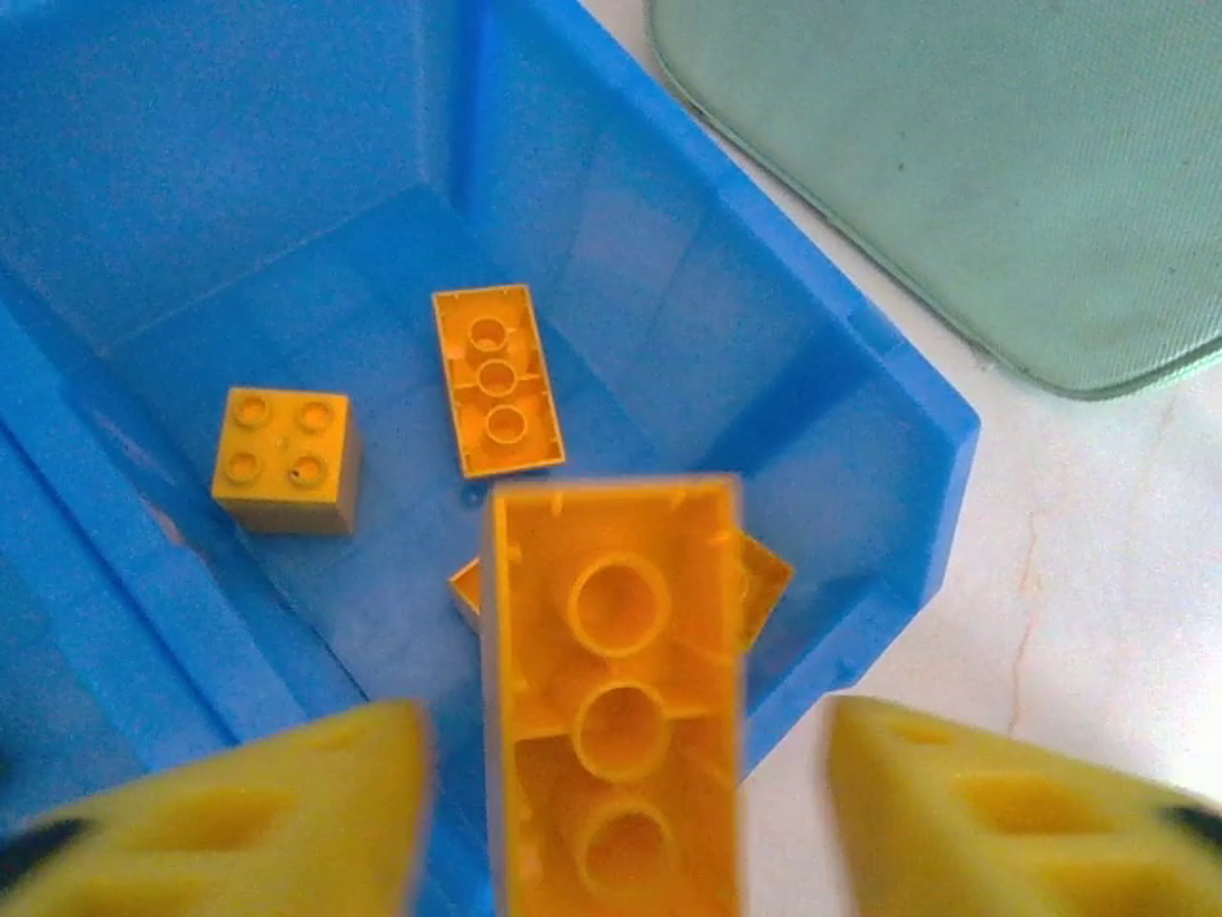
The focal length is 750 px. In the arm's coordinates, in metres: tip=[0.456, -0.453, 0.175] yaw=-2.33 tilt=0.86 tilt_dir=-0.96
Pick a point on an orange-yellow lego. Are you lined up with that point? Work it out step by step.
Orange-yellow lego: at (615, 705)
Spot straight below the gripper: (624, 737)
Error right in the image ≈ -0.003 m
Error up in the image ≈ 0.004 m
Image right, in the arm's axes = (cos(yaw), sin(yaw)) = (cos(-2.33), sin(-2.33)) = (-0.688, -0.725)
Image up, in the arm's axes = (-sin(yaw), cos(yaw)) = (0.725, -0.688)
Move = error right · image right + error up · image up = -0.003 · (-0.688, -0.725) + 0.004 · (0.725, -0.688) = (0.005, -0.001) m
Goal = tip + move = (0.456, -0.453) + (0.005, -0.001) = (0.461, -0.454) m
Distance to move = √(0.005² + (-0.001)²) = 0.005 m
Lined up (within 0.02 m)? 0.005 < 0.02, so yes
